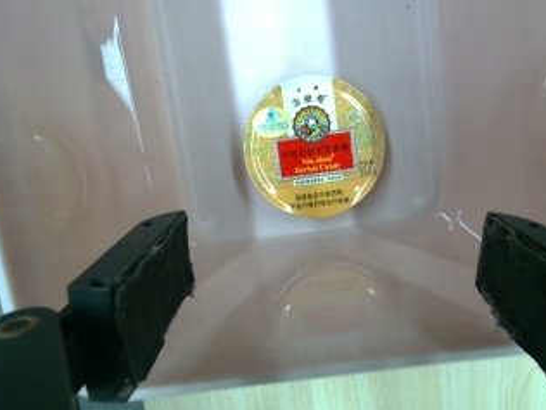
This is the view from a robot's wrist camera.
(1) Set the gripper width for the round gold candy tin located at <315, 132>: how wide is it? Roughly is fine.
Solution: 7 cm
(2) Give the depth of the round gold candy tin located at <315, 132> relative to the camera. Roughly is fine.
Solution: 18 cm
